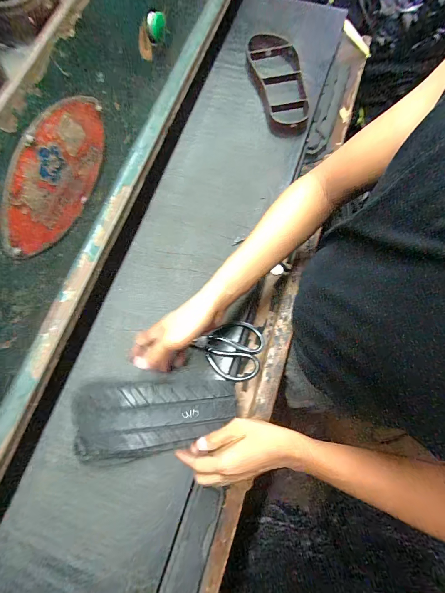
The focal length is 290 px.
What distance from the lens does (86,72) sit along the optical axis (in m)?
0.365

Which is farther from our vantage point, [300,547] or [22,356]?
[300,547]

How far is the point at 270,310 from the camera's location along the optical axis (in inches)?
23.47

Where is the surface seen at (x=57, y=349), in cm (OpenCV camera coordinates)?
(-25.3, 8.2, 43.9)

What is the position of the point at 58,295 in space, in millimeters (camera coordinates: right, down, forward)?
(-254, -2, 441)

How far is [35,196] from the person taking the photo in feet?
1.151

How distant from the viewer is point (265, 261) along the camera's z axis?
1.342 ft

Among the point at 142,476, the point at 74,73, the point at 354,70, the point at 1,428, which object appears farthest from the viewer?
the point at 354,70

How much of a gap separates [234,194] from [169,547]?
2.084 feet

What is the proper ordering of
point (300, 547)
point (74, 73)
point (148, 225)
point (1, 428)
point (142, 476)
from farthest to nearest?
point (300, 547)
point (148, 225)
point (142, 476)
point (1, 428)
point (74, 73)

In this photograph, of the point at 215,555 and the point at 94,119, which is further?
the point at 215,555

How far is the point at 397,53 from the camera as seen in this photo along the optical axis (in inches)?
50.75

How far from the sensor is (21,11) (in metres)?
0.303

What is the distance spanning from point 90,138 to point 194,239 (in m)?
0.239

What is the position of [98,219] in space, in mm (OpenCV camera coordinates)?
(-207, -129, 478)

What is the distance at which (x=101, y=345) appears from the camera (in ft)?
1.714

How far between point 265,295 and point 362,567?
3.790ft

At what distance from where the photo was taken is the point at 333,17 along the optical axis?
709 millimetres

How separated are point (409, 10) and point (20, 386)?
1978 mm

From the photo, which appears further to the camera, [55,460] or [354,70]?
[354,70]

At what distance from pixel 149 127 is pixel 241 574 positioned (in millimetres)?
1528

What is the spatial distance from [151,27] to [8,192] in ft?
1.263

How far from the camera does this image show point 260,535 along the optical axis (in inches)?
45.75
